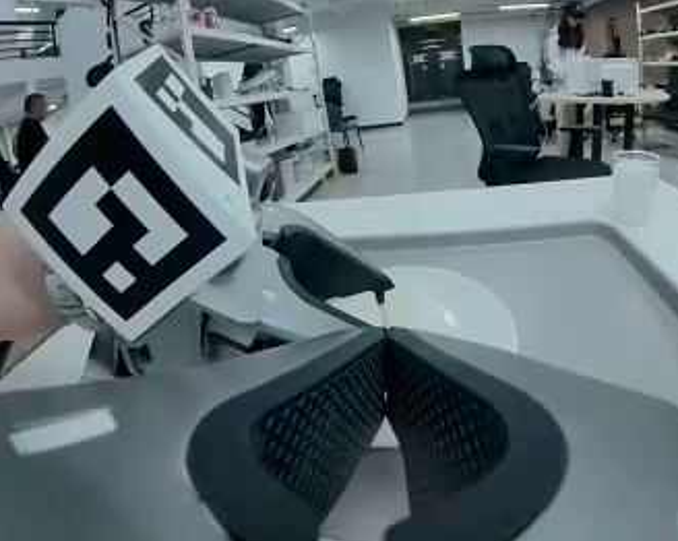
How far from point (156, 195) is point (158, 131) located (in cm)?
2.1

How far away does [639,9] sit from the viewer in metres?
2.068

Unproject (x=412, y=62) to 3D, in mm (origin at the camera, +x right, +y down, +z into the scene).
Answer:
(1025, -3058, 3852)

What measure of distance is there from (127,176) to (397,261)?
23.0 centimetres

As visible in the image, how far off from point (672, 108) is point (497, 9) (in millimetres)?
2998

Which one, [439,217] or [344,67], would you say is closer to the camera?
[439,217]

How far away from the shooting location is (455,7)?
329.0 cm

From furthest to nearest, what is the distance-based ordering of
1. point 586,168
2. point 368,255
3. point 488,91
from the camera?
point 488,91 > point 586,168 > point 368,255

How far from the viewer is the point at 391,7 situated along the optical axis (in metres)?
3.486

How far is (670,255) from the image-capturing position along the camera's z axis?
195 millimetres

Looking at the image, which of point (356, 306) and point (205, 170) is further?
point (356, 306)

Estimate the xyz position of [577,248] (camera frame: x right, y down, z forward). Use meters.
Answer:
(0.207, -0.009, 0.227)

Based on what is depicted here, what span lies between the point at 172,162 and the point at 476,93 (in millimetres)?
1519

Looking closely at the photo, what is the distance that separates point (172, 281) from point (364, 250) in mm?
221

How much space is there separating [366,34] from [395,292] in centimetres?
494.3

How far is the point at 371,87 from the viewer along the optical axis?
4.099 m

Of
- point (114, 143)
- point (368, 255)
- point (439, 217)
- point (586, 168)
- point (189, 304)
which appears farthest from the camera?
point (586, 168)

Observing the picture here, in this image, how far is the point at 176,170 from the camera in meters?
0.095

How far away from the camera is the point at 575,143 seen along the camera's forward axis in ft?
4.001

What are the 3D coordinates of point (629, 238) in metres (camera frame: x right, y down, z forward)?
(0.245, -0.013, 0.200)

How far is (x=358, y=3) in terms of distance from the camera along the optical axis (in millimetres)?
3567

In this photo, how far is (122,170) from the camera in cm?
9.1

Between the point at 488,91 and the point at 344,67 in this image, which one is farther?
the point at 344,67
